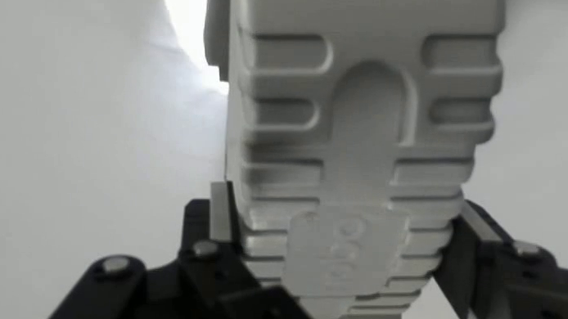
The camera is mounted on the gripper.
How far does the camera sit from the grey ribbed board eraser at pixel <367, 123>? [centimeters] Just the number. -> 13.8
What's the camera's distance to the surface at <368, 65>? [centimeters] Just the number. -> 13.1
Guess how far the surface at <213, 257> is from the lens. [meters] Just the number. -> 0.128
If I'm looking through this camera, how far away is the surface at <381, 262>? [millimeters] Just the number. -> 162
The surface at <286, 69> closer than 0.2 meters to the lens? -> Yes.
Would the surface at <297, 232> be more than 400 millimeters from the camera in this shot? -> No.
